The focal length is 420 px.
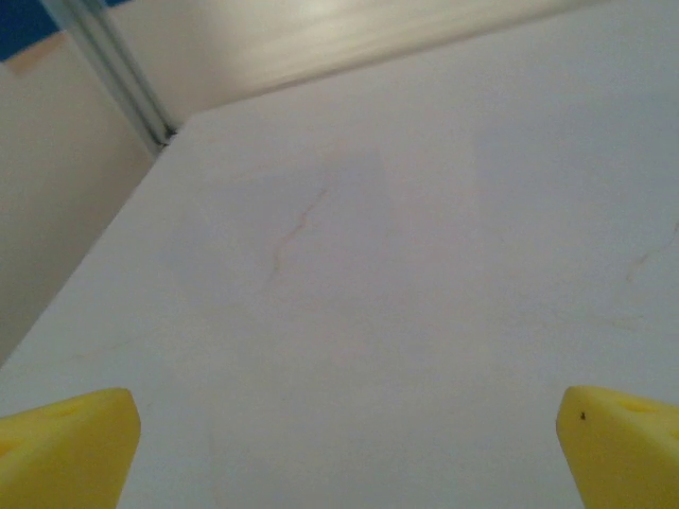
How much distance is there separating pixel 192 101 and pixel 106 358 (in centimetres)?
39.4

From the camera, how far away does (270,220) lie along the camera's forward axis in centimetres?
29.4

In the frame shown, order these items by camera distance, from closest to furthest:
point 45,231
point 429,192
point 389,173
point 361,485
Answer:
point 361,485 < point 429,192 < point 389,173 < point 45,231

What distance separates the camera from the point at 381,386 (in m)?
0.18

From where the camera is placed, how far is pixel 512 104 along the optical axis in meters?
0.31

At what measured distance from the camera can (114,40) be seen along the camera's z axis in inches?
18.92

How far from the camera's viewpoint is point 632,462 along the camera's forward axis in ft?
0.24

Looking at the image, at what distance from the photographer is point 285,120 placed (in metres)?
0.42

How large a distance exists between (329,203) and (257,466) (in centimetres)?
17.2

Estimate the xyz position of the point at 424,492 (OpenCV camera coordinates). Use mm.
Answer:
(29, 82, 143)

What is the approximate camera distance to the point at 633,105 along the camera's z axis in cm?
26.6

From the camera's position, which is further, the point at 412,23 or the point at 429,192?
the point at 412,23

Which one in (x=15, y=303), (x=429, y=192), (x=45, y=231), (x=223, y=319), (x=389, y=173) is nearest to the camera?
(x=223, y=319)

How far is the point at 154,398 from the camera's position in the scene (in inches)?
8.21

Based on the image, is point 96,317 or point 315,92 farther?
point 315,92

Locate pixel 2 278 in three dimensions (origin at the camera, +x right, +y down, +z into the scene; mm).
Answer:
(-282, 21, 345)

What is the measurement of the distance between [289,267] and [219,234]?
0.08 meters

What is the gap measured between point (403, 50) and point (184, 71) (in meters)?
0.27

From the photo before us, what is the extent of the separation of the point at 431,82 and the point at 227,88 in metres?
0.27

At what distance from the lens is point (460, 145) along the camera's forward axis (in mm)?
291

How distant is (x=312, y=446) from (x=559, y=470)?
0.09 meters

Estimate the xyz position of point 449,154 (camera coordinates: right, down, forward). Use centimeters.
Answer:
(7.5, -6.9, 28.7)
